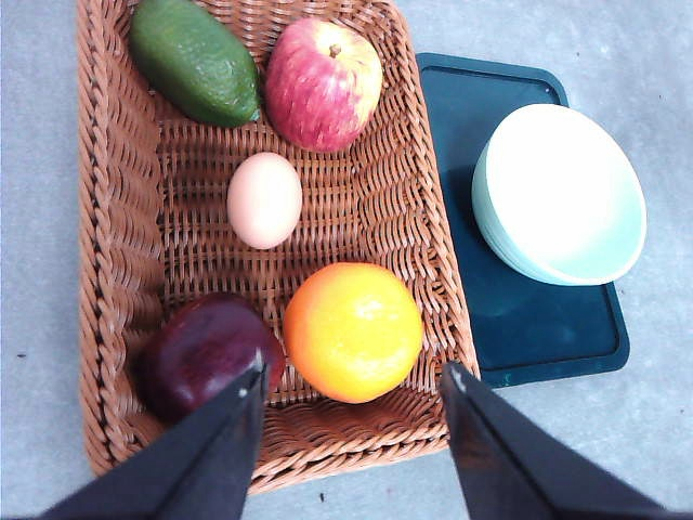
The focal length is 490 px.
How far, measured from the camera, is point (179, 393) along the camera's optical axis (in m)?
0.223

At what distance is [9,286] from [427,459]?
0.873 ft

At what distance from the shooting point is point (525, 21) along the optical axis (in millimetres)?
477

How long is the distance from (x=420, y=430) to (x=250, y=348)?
0.098 meters

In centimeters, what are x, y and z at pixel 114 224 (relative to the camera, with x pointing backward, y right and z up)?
(-23.8, -11.8, 1.7)

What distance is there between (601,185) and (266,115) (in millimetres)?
269

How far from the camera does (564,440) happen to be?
0.364 meters

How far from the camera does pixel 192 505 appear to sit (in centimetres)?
8.0

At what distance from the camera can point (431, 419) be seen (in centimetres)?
26.6

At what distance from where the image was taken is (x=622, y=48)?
20.39 inches

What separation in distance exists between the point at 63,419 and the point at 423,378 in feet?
0.645

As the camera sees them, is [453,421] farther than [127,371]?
No

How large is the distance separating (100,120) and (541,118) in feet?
0.982

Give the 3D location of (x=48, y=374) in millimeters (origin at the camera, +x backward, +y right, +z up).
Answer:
(-261, -165, -61)

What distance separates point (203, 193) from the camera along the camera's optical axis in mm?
307

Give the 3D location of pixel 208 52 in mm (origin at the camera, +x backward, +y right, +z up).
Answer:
(-275, -85, 115)

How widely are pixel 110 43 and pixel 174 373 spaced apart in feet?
0.588

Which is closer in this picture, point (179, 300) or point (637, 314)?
point (179, 300)

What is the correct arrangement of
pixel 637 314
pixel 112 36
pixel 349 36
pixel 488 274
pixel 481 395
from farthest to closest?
pixel 637 314 → pixel 488 274 → pixel 349 36 → pixel 112 36 → pixel 481 395

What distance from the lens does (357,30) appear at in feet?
1.128

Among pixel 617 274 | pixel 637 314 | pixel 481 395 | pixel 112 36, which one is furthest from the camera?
pixel 637 314

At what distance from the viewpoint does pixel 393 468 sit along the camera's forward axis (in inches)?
12.30

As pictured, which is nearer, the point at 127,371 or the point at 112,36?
the point at 127,371
